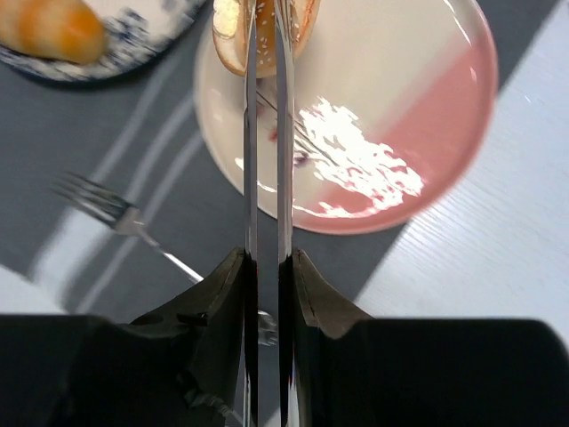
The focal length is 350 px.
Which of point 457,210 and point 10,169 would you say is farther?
point 10,169

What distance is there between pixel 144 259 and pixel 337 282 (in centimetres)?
14.9

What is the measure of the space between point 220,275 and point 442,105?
8.33 inches

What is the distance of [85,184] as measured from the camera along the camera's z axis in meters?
0.270

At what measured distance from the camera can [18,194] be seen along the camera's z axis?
0.904 ft

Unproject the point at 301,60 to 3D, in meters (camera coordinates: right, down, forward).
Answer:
(0.012, -0.115, 0.253)

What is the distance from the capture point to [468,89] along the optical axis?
0.242 meters

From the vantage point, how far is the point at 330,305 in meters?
0.087

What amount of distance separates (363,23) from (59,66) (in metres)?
0.226

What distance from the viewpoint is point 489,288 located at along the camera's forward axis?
0.253 m

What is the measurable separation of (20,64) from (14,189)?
0.095m

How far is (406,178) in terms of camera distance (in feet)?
0.815

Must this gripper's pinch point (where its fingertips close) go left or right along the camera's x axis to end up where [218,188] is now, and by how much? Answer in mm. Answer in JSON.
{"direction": "left", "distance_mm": 44}

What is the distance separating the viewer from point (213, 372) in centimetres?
8.3

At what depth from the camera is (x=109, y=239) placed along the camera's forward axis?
0.271m

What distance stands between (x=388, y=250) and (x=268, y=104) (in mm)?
139

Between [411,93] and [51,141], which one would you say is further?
[51,141]

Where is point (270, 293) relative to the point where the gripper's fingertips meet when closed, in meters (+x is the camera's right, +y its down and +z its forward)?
(-0.004, 0.040, 0.114)

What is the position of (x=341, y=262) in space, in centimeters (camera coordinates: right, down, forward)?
(4.2, 3.3, 25.8)

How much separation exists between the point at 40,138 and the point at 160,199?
11.0 centimetres

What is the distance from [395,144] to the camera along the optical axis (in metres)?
0.249

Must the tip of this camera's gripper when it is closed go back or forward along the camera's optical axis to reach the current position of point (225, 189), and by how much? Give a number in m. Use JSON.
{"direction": "forward", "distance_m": 0.113}

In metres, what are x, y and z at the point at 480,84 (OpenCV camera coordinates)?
(0.137, -0.094, 0.241)

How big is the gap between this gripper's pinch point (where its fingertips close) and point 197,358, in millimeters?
83
